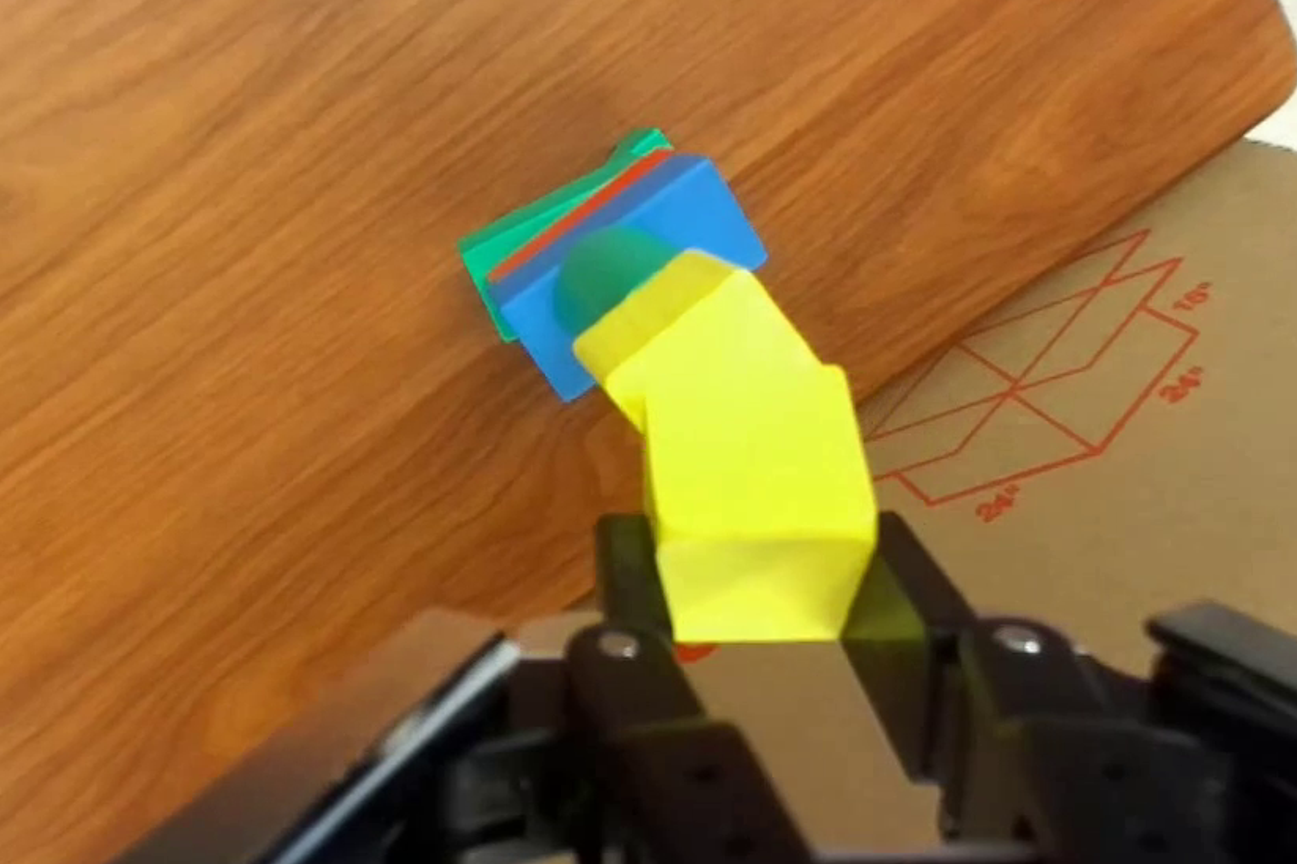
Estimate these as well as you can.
<question>What does the block at [763, 506] measure across? Answer in centimeters. Number only.</question>
<answer>3.1</answer>
<question>What's the depth to the block at [763, 506]? Answer in centimeters. Number only.</question>
<answer>16.4</answer>
